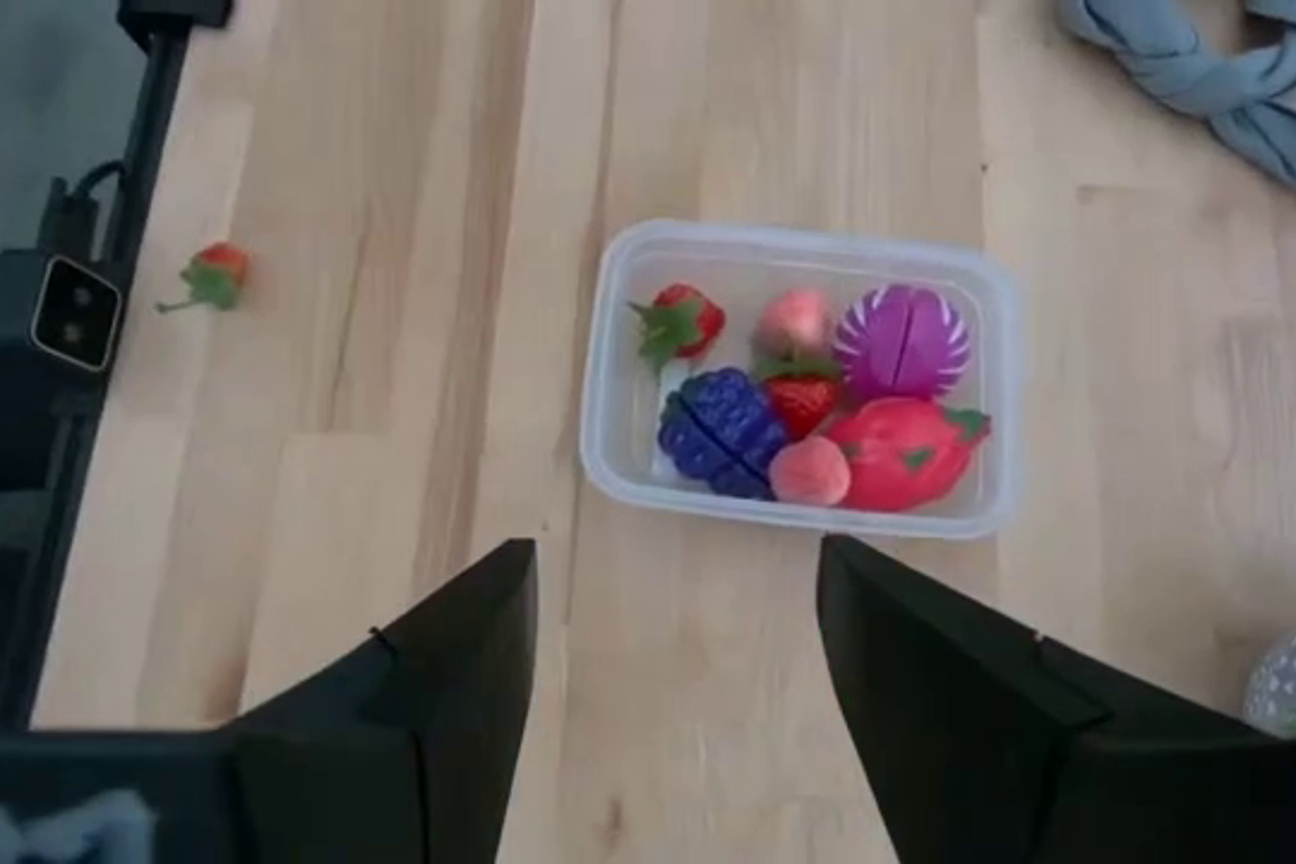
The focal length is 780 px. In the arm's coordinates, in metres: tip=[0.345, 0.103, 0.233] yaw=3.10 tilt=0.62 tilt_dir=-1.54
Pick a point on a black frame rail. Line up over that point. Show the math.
Black frame rail: at (63, 507)
Going straight down, the gripper lands at: (656, 621)
Offset right in the image: about -0.274 m
Offset up in the image: about 0.050 m
Image right, in the arm's axes = (cos(yaw), sin(yaw)) = (cos(3.10), sin(3.10)) = (-0.999, 0.042)
Image up, in the arm's axes = (-sin(yaw), cos(yaw)) = (-0.042, -0.999)
Move = offset right * image right + offset up * image up = -0.274 * (-0.999, 0.042) + 0.050 * (-0.042, -0.999) = (0.272, -0.061) m
Target = tip + move = (0.345, 0.103) + (0.272, -0.061) = (0.617, 0.042) m
Distance to move = sqrt(0.272^2 + (-0.061)^2) = 0.279 m
Lined up before the move (within 0.02 m)? 0.279 >= 0.02, so no
